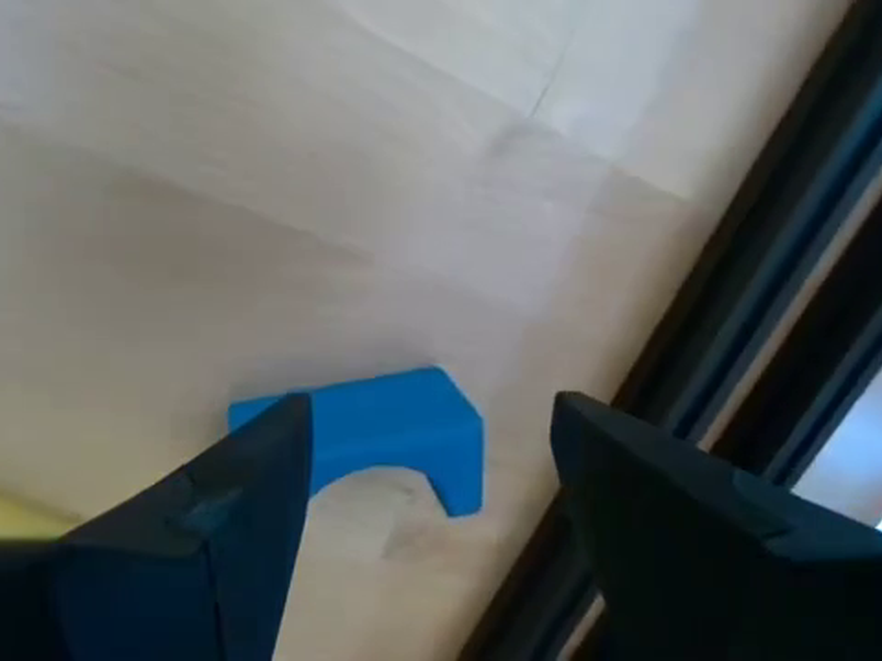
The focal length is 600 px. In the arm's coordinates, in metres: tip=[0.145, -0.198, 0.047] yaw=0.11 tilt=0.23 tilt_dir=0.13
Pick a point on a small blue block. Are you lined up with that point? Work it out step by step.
Small blue block: pixel (397, 419)
Spot straight below the gripper: (363, 322)
Error right in the image ≈ 0.005 m
Error up in the image ≈ -0.021 m
Image right, in the arm's axes = (cos(yaw), sin(yaw)) = (cos(0.11), sin(0.11)) = (0.994, 0.110)
Image up, in the arm's axes = (-sin(yaw), cos(yaw)) = (-0.110, 0.994)
Move = error right × image right + error up × image up = 0.005 × (0.994, 0.110) + (-0.021) × (-0.110, 0.994) = (0.007, -0.020) m
Target = tip + move = (0.145, -0.198) + (0.007, -0.020) = (0.152, -0.218) m
Length of the move = √(0.007² + (-0.020)²) = 0.021 m
Lined up (within 0.02 m)? 0.021 ≥ 0.02, so no
